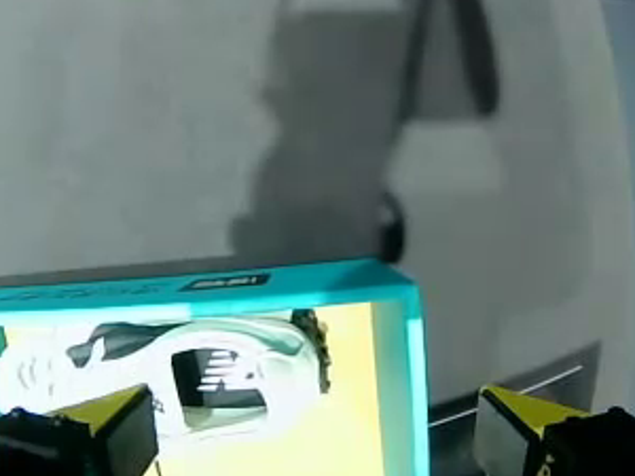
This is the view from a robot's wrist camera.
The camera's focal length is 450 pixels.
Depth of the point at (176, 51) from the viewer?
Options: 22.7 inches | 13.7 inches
13.7 inches
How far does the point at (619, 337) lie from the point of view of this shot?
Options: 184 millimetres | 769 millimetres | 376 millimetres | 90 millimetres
376 millimetres
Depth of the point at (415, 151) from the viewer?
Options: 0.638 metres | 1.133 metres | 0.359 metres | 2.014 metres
0.359 metres
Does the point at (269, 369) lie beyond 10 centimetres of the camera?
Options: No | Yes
Yes
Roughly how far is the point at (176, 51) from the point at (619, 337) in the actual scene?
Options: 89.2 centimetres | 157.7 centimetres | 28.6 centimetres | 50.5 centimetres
50.5 centimetres
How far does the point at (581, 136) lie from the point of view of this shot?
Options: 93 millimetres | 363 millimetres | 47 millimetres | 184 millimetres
363 millimetres
